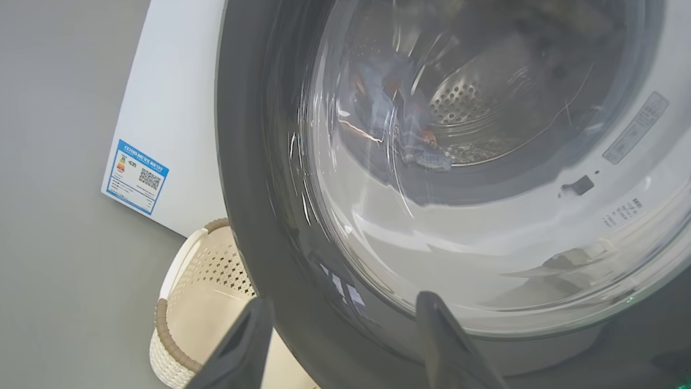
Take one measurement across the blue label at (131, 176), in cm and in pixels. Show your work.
Physical size ~ 7.2 cm
Opposite edges: (111, 166), (160, 191)
Apparent size = sqrt((160 - 111)**2 + (191 - 166)**2) = 55 px
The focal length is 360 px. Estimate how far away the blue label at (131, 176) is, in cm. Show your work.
Depth = focal length * physical size / apparent size = 360 * 7.2 / 55 = 47.1 cm
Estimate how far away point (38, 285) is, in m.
0.427
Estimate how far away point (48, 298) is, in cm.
42.7
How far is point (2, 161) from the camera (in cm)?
47.5
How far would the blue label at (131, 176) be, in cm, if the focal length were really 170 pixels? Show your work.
Depth = focal length * physical size / apparent size = 170 * 7.2 / 55 = 22.3 cm
